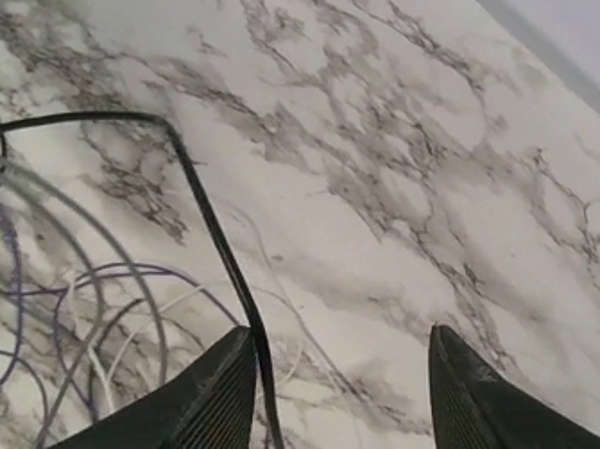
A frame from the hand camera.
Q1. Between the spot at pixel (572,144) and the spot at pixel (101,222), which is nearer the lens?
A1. the spot at pixel (101,222)

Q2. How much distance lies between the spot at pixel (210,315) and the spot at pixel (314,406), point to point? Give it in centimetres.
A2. 7.7 cm

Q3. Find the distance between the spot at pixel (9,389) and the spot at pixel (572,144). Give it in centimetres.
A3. 40.3 cm

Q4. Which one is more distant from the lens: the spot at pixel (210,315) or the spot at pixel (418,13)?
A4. the spot at pixel (418,13)

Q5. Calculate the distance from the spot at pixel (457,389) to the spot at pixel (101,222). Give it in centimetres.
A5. 34.0 cm

